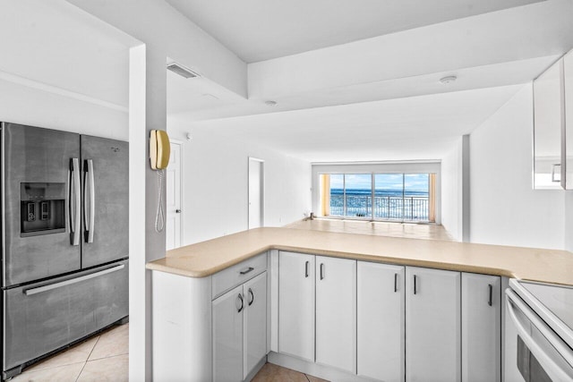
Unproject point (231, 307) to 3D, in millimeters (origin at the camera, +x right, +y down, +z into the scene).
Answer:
(-333, 703, 1711)

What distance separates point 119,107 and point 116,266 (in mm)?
1725

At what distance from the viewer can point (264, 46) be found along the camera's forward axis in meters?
2.29

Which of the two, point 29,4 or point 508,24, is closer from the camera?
point 29,4

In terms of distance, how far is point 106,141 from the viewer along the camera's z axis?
2758 mm

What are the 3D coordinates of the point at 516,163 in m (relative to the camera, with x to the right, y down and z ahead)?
(2.17, -0.26, 2.68)

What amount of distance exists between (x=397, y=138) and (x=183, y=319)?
17.8 ft

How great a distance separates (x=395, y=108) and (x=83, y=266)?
12.4ft

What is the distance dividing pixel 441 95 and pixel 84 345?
13.9ft

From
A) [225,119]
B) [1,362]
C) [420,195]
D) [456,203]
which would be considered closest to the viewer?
[1,362]

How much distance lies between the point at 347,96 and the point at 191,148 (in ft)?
9.12

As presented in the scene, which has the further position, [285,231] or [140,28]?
[285,231]

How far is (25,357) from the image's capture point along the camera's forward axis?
2182 millimetres

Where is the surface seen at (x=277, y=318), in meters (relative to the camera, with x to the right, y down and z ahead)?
(-0.06, 0.96, 2.12)

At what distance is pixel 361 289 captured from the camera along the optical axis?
1.85 metres

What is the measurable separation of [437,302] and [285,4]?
6.67 ft

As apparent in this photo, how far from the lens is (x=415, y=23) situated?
1925 mm

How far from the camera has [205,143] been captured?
4.75 metres

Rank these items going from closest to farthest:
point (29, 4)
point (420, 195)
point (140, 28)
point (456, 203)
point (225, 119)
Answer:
point (29, 4) < point (140, 28) < point (225, 119) < point (456, 203) < point (420, 195)

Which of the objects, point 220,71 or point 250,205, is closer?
point 220,71

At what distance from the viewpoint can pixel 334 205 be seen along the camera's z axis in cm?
1205

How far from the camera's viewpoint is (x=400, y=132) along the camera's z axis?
5.21 m

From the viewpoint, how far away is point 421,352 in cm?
171
